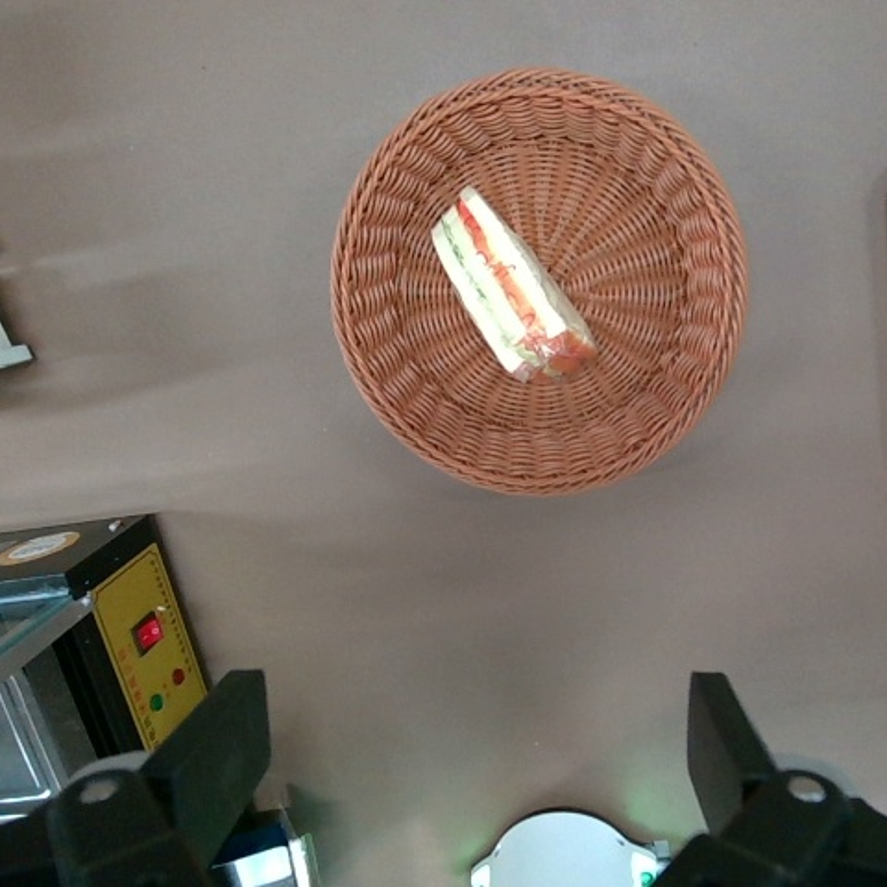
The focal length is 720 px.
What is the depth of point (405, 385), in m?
0.551
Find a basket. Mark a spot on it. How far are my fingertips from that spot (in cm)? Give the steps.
Where the fingertips would meet: at (484, 682), depth ≈ 16.3 cm
Basket: at (595, 176), depth ≈ 51.6 cm
Forward = object depth - fingertip depth = 51.6 - 16.3 = 35.3 cm
Right of the fingertips ≈ 5.4 cm
Down from the fingertips ≈ -25.2 cm
Distance = sqrt(forward^2 + right^2 + down^2) = sqrt(35.3^2 + 5.4^2 + (-25.2)^2) = 43.7 cm
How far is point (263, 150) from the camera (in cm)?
53.4
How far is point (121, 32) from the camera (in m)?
0.514
